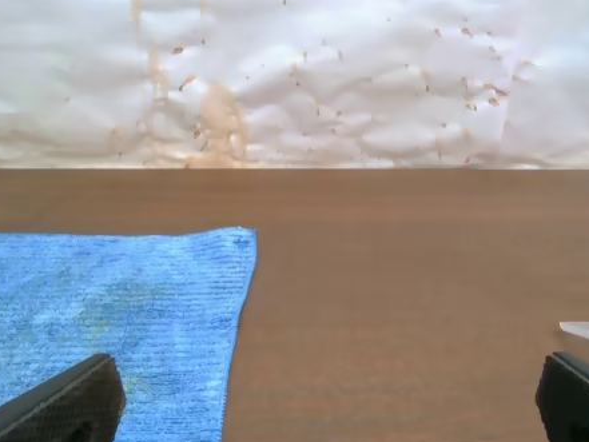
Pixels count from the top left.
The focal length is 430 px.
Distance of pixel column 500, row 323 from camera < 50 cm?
Yes
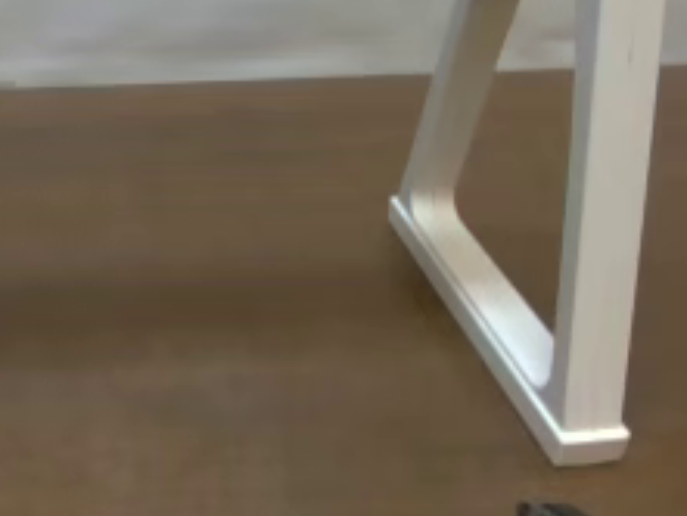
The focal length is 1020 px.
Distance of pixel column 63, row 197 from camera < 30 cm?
No
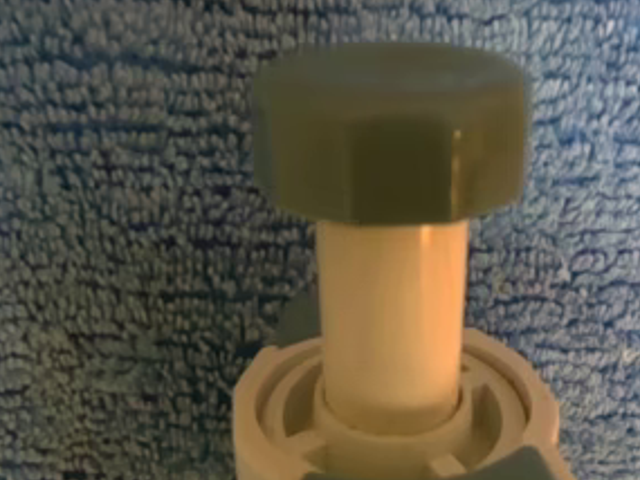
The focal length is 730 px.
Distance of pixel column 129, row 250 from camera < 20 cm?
Yes
